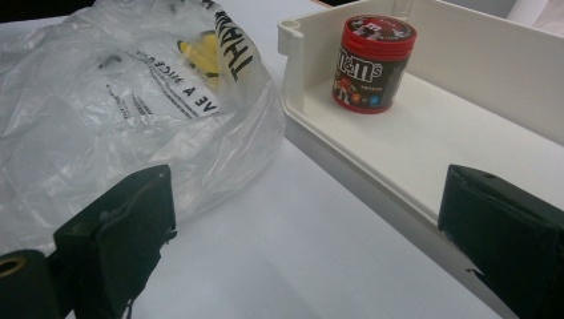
I want to know how far the spot at pixel x=402, y=221 is from the camera. Give it in centimeters. Leave out the unit.
19.7
Tell me the distance from the camera to the spot at pixel x=51, y=65. Give it in centimeters. Leave out the unit.
24.5
Q: distance between the tray wall at pixel x=346, y=160 and the can at pixel x=373, y=63? Give it in centimeters. Leave out the unit.
9.6
